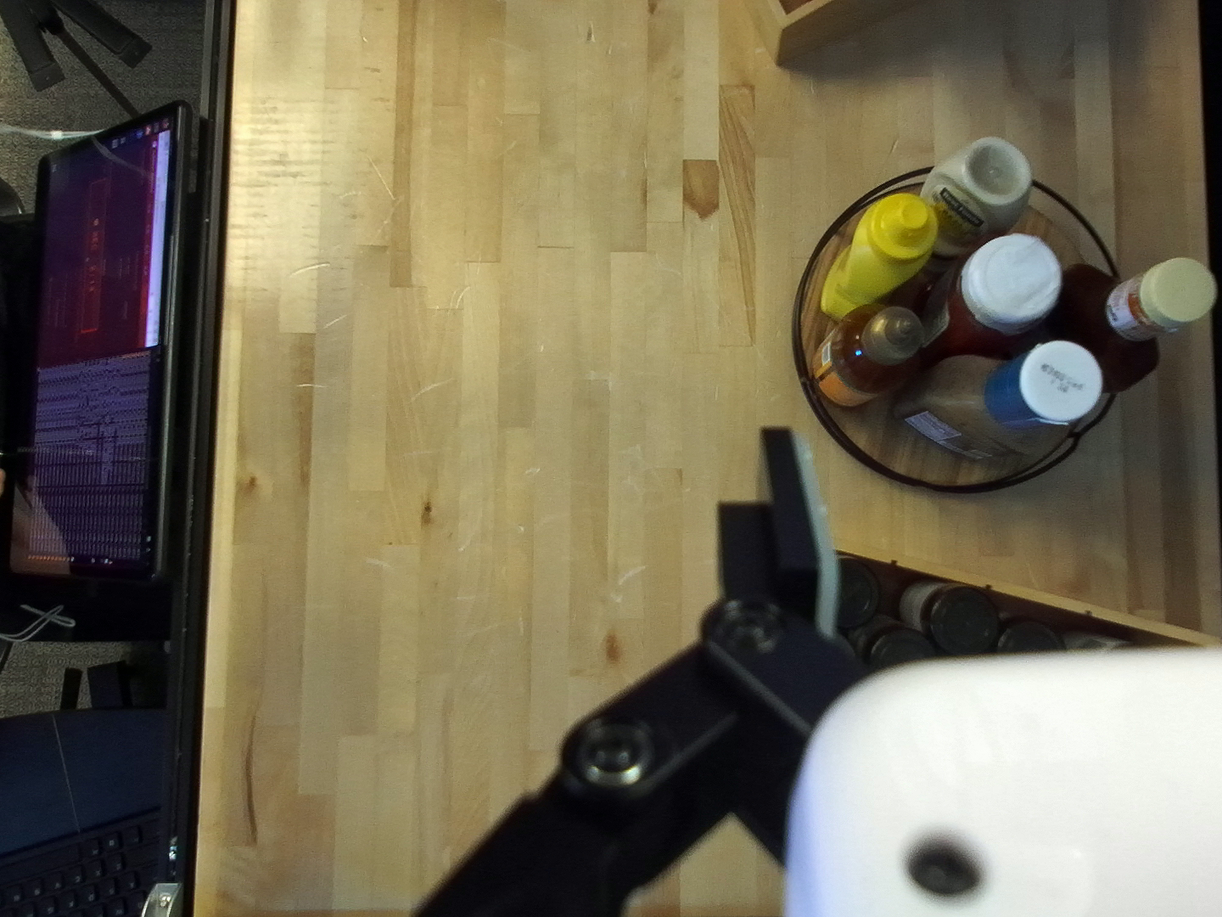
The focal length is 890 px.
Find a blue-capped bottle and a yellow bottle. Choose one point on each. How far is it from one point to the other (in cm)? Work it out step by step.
Blue-capped bottle: at (991, 408), depth ≈ 51.0 cm
Yellow bottle: at (894, 233), depth ≈ 52.2 cm
Offset across the image ≈ 11.6 cm
Depth offset = 52.2 − 51.0 = 1.2 cm
Total distance = √(offset across the image² + depth offset²) = √(11.6² + 1.2²) = 11.7 cm
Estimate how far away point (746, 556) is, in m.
0.14
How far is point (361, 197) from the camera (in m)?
0.69
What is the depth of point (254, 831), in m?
0.66
